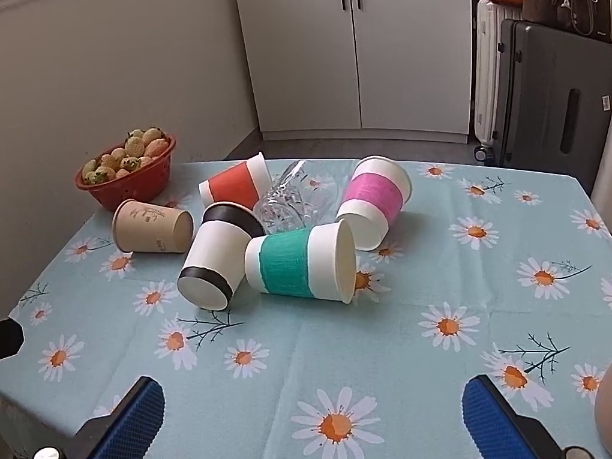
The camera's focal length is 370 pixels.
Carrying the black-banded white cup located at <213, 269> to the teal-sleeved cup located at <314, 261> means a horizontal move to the right in the frame.
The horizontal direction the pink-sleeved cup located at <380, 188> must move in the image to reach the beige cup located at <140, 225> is left.
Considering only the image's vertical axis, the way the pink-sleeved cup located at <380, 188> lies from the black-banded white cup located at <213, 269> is up.
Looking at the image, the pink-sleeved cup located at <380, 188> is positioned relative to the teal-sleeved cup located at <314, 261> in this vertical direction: up.
